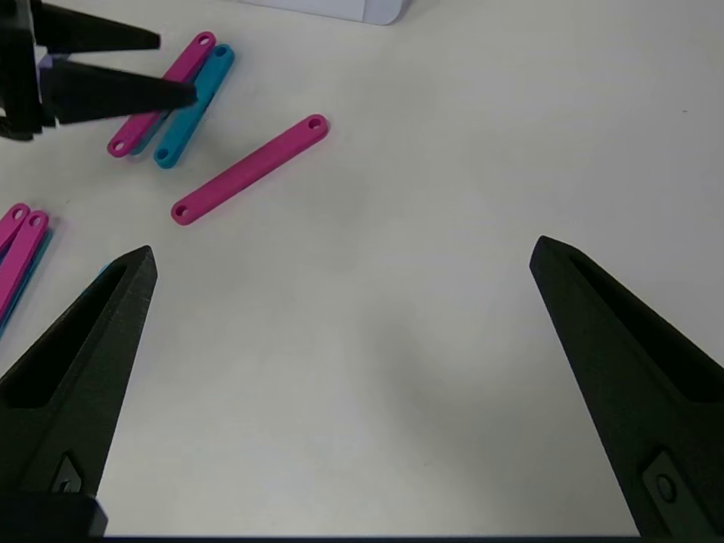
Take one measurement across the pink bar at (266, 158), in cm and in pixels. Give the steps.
Actual size ~ 12.8 cm
Endpoints: (174, 218), (326, 120)
Size in the image = sqrt((326 - 174)**2 + (218 - 120)**2) = 181 px
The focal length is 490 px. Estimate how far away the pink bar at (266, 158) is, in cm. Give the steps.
Distance = focal length * actual size / size in the image = 490 * 12.8 / 181 = 34.7 cm
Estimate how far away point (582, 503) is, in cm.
23.1
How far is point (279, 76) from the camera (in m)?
0.383
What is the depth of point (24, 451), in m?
0.070
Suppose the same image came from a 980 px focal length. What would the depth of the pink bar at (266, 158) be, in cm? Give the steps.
Distance = focal length * actual size / size in the image = 980 * 12.8 / 181 = 69.3 cm
